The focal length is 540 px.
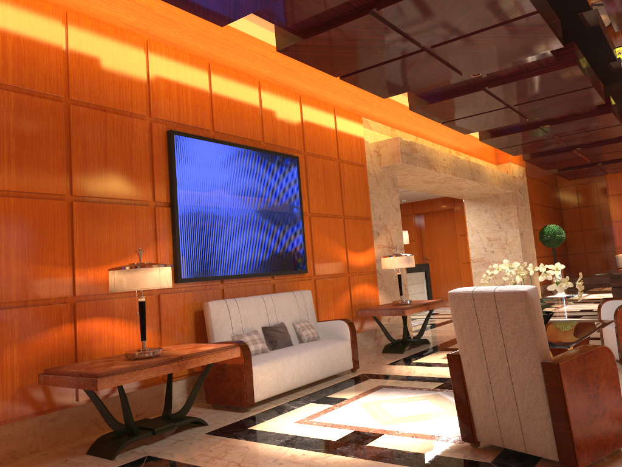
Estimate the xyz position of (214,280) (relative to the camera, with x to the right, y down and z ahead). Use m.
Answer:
(-0.95, 0.67, 5.32)

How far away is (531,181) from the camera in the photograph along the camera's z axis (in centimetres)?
1622

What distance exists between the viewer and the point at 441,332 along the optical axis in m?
8.82

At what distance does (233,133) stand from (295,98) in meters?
1.35

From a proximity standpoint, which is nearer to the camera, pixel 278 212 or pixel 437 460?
pixel 437 460

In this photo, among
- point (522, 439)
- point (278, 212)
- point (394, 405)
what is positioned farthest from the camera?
point (278, 212)

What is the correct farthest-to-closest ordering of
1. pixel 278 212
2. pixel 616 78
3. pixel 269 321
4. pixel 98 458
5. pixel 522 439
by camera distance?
pixel 616 78
pixel 278 212
pixel 269 321
pixel 98 458
pixel 522 439

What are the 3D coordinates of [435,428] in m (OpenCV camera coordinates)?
(0.86, 1.48, 3.69)

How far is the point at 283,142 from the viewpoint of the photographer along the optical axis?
6.62 metres

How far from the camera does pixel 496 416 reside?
3.05 metres

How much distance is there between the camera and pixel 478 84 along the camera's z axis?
22.9 ft

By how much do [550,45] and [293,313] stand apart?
3924mm

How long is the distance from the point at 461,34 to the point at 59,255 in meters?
4.09

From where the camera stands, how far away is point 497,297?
2.94 meters

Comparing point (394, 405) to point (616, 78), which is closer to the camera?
point (394, 405)

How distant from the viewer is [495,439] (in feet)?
10.1

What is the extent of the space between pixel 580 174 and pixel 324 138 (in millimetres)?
10718

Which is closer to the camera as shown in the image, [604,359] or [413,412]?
[604,359]

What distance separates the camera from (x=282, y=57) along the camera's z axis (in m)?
6.88

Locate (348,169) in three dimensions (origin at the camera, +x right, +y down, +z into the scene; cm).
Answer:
(54, -60, 776)

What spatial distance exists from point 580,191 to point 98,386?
1892 centimetres

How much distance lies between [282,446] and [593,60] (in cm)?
804

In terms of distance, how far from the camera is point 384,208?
338 inches
